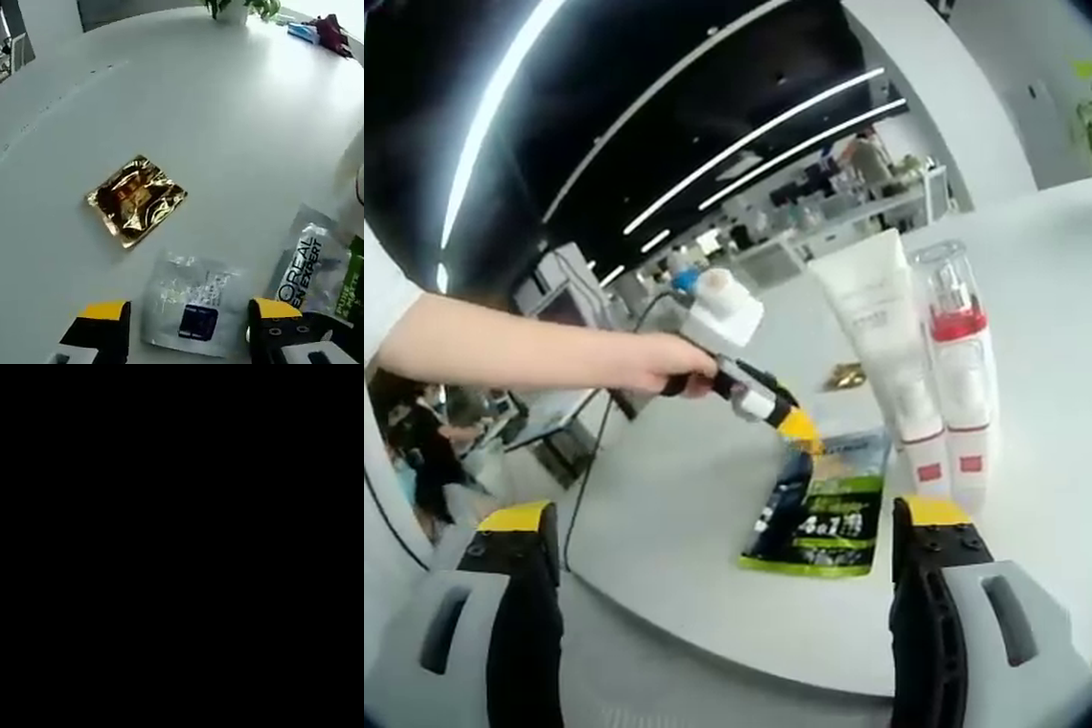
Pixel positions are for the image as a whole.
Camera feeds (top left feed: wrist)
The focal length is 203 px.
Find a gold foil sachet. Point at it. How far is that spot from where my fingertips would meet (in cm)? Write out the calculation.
Where the fingertips would meet: pixel (178, 287), depth ≈ 12.4 cm
Gold foil sachet: pixel (134, 198), depth ≈ 15.8 cm
Forward = object depth - fingertip depth = 15.8 - 12.4 = 3.4 cm
Right of the fingertips ≈ -3.5 cm
Down from the fingertips ≈ -5.9 cm
Straight-line distance = √(forward² + right² + down²) = √(3.4² + (-3.5)² + (-5.9)²) = 7.7 cm
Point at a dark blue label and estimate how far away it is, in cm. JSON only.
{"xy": [198, 323], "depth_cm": 11.6}
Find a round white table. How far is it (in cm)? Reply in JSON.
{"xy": [14, 228], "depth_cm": 14.9}
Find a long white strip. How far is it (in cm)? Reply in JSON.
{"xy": [47, 111], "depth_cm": 23.5}
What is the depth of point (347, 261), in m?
0.125
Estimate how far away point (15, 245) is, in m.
0.141
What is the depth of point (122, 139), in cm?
19.2
